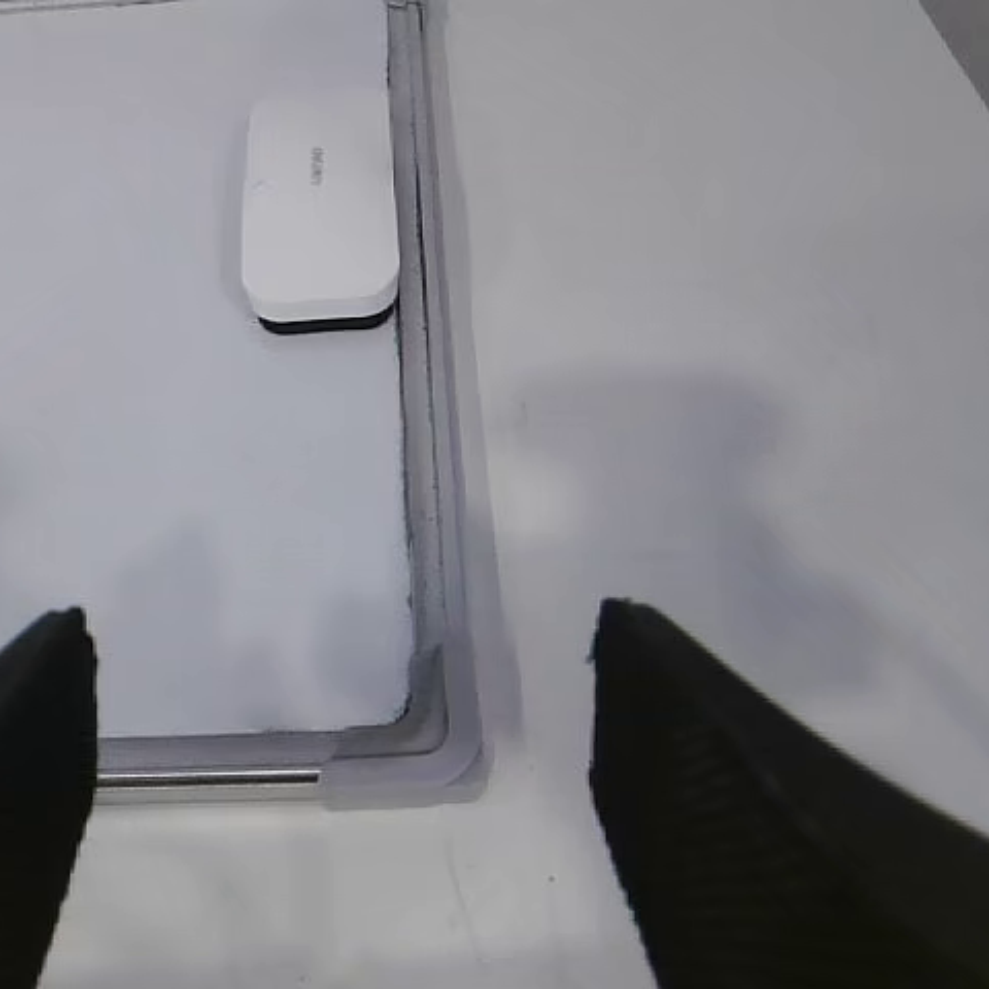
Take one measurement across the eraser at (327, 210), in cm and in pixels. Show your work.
True span: about 6.2 cm
Edges: (241, 215), (397, 207)
Span in the image = sqrt((397 - 241)^2 + (215 - 207)^2) = 156 px
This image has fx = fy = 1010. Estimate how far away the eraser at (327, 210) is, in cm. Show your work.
Distance = focal length * true span / span in the image = 1010 * 6.2 / 156 = 40.1 cm
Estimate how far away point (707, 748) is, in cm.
9.0
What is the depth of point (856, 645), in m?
0.320
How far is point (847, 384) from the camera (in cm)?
37.9
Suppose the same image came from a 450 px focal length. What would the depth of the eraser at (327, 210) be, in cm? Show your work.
Distance = focal length * true span / span in the image = 450 * 6.2 / 156 = 17.9 cm
